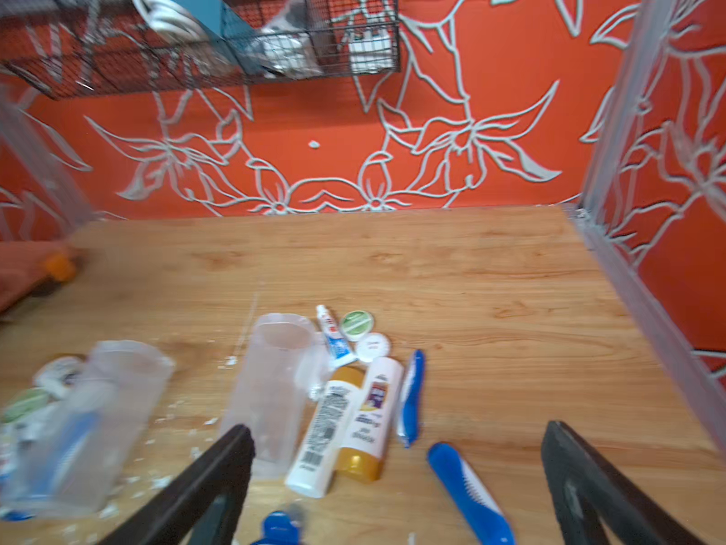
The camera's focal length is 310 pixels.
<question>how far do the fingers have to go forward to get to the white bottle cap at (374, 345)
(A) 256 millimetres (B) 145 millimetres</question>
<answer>(A)</answer>
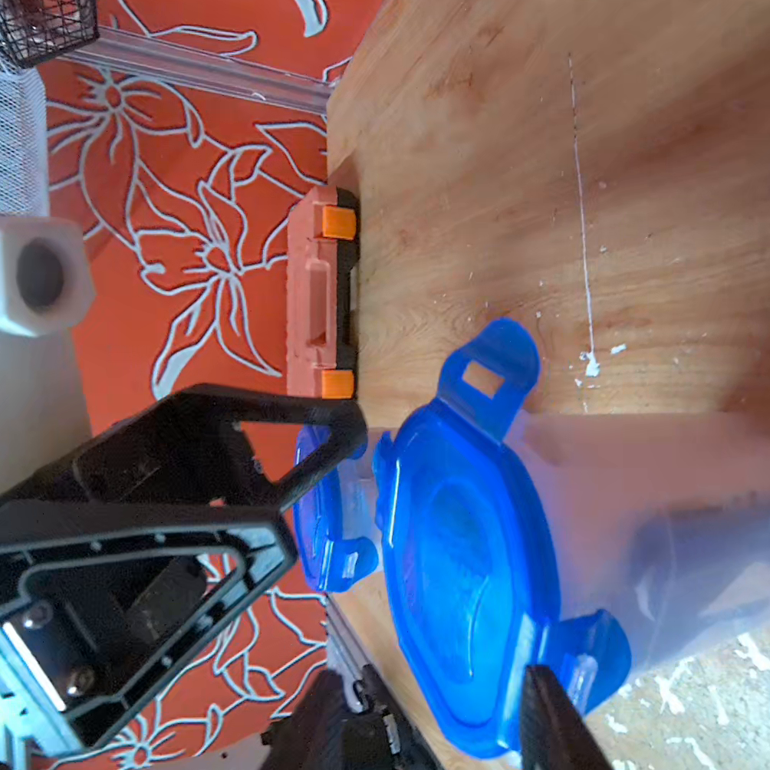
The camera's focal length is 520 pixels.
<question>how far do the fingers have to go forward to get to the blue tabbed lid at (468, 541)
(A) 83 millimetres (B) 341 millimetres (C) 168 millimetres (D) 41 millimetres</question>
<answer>(D)</answer>
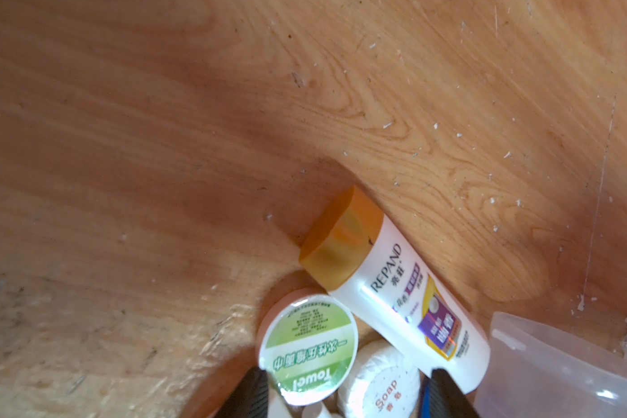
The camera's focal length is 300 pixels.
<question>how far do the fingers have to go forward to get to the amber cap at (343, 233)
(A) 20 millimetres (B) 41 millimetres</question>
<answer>(B)</answer>
